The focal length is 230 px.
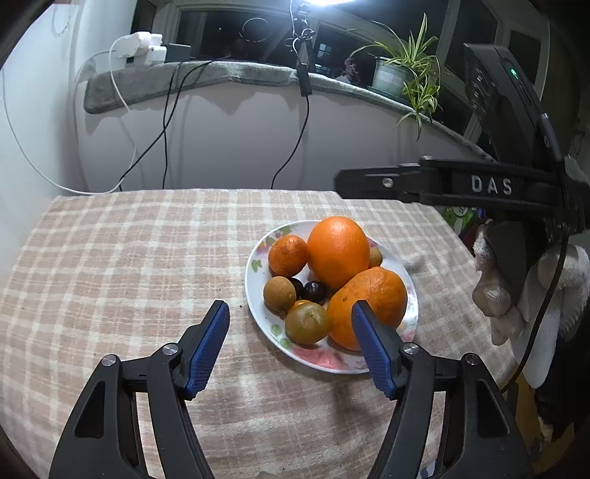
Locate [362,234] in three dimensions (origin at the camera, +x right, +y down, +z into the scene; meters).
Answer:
(0.070, -0.010, 0.214)

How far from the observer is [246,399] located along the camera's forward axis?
5.57 inches

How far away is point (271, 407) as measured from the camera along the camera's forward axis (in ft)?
0.46

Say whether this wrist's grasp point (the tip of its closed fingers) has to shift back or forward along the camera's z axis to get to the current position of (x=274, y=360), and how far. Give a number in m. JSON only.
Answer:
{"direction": "forward", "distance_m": 0.042}

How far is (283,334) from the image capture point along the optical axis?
167mm

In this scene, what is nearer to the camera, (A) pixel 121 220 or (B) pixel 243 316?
(B) pixel 243 316

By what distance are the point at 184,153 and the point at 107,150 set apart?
0.611 ft

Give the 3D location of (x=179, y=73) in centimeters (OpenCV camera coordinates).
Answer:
(-19.8, -30.6, 27.9)

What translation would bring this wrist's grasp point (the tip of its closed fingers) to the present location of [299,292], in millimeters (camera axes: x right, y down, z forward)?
(9, 7, 71)

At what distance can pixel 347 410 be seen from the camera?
14.7cm

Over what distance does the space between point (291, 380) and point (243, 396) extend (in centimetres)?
4.1

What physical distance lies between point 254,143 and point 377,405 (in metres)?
0.48

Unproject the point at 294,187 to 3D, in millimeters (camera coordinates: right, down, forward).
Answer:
(8, -142, 544)

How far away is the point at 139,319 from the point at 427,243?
42.8 centimetres

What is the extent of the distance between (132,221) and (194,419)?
245mm

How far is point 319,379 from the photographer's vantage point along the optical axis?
0.542ft

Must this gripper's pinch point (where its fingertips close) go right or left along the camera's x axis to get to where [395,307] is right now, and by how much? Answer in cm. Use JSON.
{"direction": "right", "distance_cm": 7.5}

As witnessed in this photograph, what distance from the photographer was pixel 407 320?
0.637 ft

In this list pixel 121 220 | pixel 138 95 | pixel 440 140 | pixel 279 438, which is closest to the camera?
pixel 279 438

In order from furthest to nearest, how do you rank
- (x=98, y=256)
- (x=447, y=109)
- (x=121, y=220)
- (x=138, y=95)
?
1. (x=447, y=109)
2. (x=138, y=95)
3. (x=121, y=220)
4. (x=98, y=256)

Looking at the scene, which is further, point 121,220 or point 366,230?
point 366,230

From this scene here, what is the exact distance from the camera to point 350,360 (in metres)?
0.16

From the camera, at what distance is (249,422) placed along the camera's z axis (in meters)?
0.13

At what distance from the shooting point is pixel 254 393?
14.7 cm

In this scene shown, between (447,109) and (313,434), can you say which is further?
(447,109)

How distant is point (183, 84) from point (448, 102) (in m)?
1.74

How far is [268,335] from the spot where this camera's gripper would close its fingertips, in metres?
0.04
